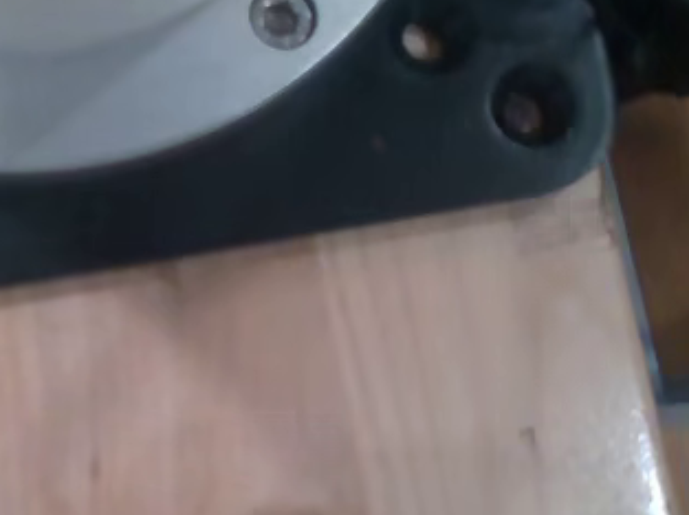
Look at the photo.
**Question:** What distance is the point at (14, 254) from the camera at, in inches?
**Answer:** about 6.3 in

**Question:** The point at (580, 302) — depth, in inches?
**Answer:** about 7.6 in

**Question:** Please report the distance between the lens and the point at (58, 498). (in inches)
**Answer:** about 6.9 in

